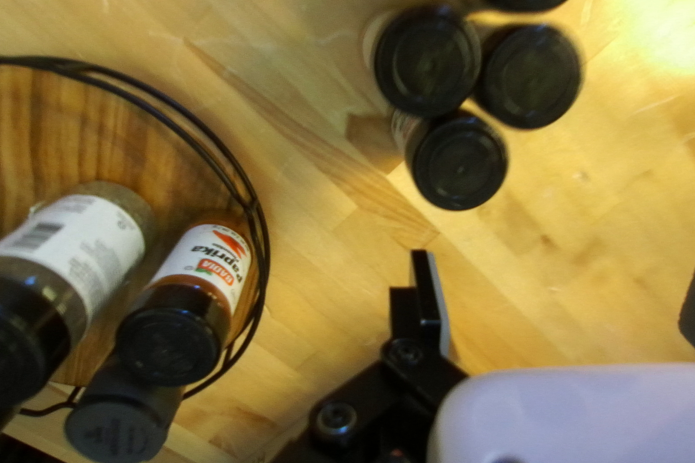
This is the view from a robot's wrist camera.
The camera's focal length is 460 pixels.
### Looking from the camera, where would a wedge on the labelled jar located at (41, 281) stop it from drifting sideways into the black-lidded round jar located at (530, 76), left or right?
right

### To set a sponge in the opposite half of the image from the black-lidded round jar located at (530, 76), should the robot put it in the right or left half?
left

